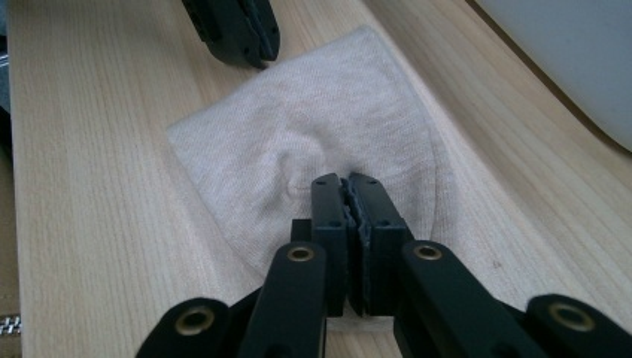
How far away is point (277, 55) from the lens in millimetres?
150

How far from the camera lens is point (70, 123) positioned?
14.2 cm

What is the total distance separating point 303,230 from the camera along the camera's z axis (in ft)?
0.260

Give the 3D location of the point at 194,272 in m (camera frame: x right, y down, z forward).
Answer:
(-0.042, 0.033, 0.114)

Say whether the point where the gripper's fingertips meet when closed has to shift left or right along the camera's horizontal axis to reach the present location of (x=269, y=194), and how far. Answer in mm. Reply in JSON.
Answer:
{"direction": "left", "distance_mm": 23}

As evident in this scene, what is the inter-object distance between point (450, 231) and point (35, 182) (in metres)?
0.163

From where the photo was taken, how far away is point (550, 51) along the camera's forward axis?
0.418ft

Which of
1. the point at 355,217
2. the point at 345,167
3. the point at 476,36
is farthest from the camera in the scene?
the point at 476,36

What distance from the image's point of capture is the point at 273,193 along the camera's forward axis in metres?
0.102

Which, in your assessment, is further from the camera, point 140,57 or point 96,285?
point 140,57

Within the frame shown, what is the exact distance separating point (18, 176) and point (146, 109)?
0.189 feet

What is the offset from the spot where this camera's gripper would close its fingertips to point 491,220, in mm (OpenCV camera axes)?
(55, 6, 4)

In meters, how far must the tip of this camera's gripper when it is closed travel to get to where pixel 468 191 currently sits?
0.050

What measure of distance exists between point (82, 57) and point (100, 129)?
0.046m

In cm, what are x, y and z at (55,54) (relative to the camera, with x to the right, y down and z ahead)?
(-12.8, -6.2, 15.9)

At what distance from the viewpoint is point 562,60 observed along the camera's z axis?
0.125 metres

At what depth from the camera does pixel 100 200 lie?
0.127 m

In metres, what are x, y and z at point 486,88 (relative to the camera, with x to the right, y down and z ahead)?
(0.074, -0.039, 0.139)

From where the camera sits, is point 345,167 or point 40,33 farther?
point 40,33

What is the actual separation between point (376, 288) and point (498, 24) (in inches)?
5.51

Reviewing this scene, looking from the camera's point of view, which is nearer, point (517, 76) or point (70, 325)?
point (70, 325)

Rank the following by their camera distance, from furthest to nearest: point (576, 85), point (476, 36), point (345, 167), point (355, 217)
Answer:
1. point (476, 36)
2. point (576, 85)
3. point (345, 167)
4. point (355, 217)

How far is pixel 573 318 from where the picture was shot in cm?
5.2

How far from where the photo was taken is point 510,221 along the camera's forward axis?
116 mm

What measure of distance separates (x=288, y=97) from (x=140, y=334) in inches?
3.73

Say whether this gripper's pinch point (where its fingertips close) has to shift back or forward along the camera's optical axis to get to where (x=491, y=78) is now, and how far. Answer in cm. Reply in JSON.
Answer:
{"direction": "forward", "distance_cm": 2.8}

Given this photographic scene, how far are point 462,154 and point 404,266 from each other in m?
0.082
